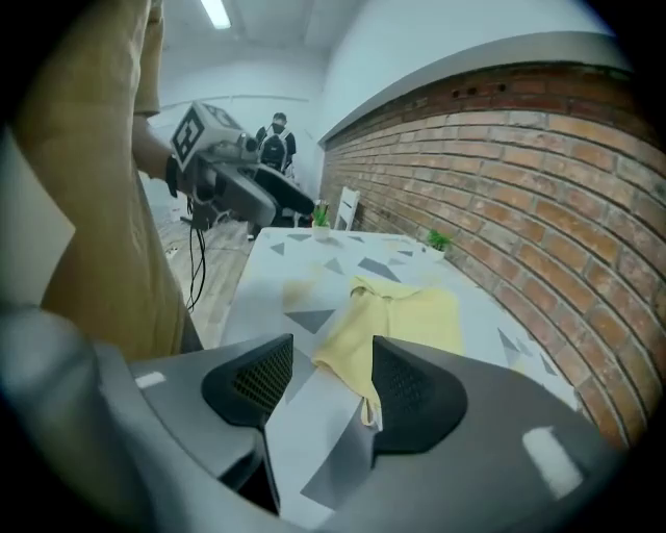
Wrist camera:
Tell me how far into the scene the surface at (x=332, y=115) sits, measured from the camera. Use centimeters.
131.7 cm
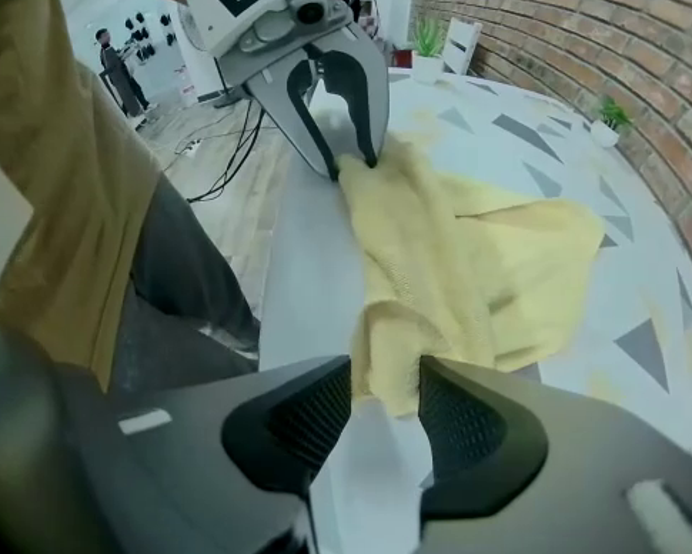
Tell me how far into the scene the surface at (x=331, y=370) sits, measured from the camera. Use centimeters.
9.9 cm
